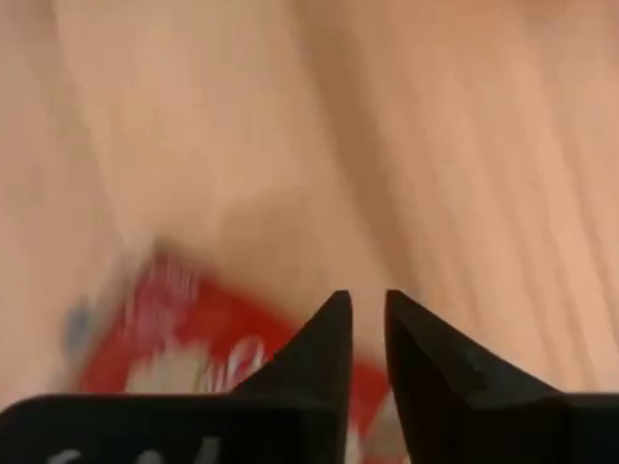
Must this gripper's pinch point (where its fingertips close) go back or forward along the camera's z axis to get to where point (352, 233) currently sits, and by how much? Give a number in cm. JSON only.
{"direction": "forward", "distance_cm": 10.6}

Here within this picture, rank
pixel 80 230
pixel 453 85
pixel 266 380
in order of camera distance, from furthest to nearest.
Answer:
1. pixel 453 85
2. pixel 80 230
3. pixel 266 380

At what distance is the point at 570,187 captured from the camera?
0.791 ft

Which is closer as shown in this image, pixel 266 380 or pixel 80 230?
pixel 266 380

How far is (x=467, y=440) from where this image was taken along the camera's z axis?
0.056 m

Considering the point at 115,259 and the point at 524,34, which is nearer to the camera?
the point at 115,259

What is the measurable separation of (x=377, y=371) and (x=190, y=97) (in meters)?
0.164

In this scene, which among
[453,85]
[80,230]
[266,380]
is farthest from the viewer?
[453,85]

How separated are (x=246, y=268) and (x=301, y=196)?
0.146ft

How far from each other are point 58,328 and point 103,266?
0.105 ft

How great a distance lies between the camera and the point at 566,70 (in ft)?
0.808

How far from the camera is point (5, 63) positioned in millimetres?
191

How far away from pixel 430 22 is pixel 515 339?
0.185 m

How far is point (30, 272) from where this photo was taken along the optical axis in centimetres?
18.7

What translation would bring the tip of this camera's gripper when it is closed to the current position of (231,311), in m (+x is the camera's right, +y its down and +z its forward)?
(-0.052, 0.017, 0.085)

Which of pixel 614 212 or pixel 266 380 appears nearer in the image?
pixel 266 380

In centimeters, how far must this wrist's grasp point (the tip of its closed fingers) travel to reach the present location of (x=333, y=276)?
10.3

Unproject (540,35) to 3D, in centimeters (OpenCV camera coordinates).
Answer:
(14.0, -11.9, 24.4)

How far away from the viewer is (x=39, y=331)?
0.186 meters

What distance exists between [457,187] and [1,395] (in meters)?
0.235

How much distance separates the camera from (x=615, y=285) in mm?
243

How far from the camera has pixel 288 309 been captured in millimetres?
206

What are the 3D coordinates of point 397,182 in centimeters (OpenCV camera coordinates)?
(4.7, -2.6, 22.1)

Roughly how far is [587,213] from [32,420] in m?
0.283

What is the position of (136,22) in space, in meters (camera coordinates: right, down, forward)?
(-0.082, -0.099, 0.202)

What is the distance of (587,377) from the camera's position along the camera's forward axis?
235 millimetres

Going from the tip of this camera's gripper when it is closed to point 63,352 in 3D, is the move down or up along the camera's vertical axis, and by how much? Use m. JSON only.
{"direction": "down", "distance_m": 0.034}
